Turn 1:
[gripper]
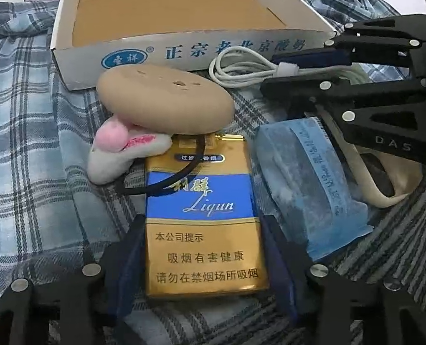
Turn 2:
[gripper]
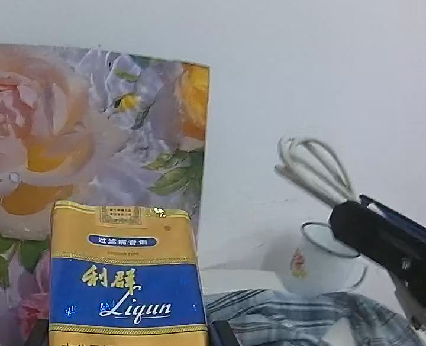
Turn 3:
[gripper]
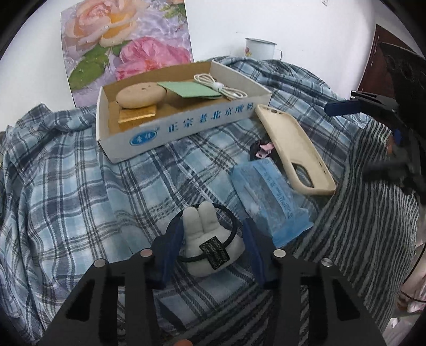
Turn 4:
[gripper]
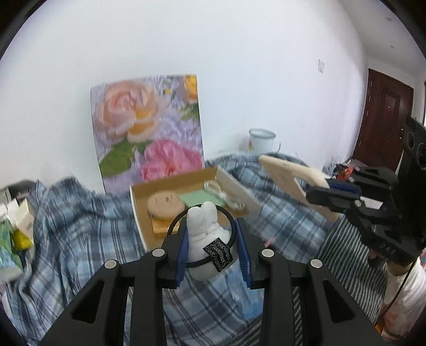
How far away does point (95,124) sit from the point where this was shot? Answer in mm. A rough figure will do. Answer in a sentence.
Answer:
Point (95,124) sits about 317 mm away.
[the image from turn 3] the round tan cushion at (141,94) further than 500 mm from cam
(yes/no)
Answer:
No.
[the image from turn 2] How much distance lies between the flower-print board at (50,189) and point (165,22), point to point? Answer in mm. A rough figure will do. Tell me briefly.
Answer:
223 mm or so.
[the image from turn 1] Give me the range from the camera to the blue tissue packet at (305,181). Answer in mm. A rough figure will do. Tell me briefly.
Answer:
About 122 mm.
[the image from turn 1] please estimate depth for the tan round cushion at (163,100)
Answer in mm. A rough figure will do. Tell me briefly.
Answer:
115 mm or so.
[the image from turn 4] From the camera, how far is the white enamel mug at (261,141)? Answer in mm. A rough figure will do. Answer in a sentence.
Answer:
It's about 568 mm away.
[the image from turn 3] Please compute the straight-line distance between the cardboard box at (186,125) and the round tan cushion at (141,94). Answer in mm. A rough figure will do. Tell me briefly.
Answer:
Close to 93 mm.
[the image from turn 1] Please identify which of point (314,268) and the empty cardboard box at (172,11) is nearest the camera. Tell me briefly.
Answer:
Looks like point (314,268).
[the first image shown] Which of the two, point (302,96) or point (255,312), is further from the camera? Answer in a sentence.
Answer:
Point (302,96) is deeper.
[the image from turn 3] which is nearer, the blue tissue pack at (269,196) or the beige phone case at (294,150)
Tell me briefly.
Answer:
The blue tissue pack, it seems.
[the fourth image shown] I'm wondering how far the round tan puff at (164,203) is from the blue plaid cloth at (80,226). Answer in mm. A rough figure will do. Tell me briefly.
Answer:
Looks like 216 mm.
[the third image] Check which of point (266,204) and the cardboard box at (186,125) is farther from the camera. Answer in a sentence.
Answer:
I think the cardboard box at (186,125).
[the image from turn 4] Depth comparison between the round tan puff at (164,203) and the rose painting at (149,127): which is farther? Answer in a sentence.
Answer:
The rose painting is deeper.
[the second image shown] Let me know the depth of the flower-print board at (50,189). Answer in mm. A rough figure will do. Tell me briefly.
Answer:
299 mm from the camera.
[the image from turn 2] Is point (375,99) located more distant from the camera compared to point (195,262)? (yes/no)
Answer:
Yes.
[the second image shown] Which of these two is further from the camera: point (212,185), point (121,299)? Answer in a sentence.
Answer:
Point (212,185) is the farther one.
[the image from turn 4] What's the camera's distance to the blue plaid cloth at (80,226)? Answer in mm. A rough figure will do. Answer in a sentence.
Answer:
Its depth is about 267 mm.
